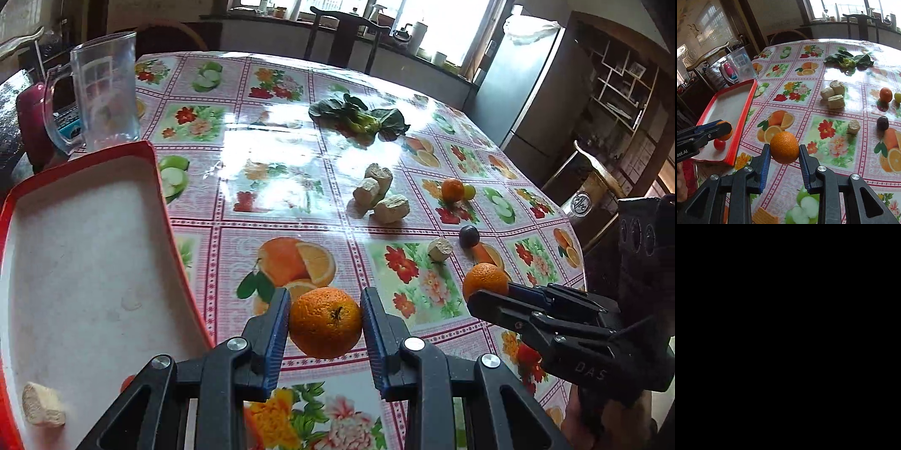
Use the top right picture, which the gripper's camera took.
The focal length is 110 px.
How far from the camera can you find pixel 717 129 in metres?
0.138

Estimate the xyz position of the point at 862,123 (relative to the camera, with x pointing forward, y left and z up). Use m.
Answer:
(0.188, -0.143, -0.020)

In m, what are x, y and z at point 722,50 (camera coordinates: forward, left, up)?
(0.748, 0.558, 0.535)

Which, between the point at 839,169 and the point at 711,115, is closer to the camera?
the point at 839,169

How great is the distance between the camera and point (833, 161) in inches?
6.25

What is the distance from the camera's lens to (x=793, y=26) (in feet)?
4.469

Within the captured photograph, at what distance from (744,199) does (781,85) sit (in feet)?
1.092

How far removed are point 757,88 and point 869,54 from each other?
453 millimetres

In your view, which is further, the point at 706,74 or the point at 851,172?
the point at 706,74

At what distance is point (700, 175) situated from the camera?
19.0cm

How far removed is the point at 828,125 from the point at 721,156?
0.243m

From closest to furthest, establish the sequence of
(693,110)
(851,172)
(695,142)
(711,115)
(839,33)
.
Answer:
(695,142)
(851,172)
(711,115)
(693,110)
(839,33)

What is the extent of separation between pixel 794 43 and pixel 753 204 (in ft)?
1.973

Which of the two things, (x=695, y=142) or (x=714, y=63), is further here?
(x=714, y=63)

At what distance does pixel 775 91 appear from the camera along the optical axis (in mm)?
338

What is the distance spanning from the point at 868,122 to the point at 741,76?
0.430 m

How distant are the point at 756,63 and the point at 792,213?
545 mm

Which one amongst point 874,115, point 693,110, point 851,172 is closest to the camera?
point 851,172

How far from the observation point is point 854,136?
0.175 meters

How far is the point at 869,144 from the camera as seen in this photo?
155 millimetres

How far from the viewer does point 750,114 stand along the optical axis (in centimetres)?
29.5

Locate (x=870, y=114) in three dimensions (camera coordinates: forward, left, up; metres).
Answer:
(0.194, -0.171, -0.002)

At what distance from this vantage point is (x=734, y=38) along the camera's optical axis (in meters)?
1.235
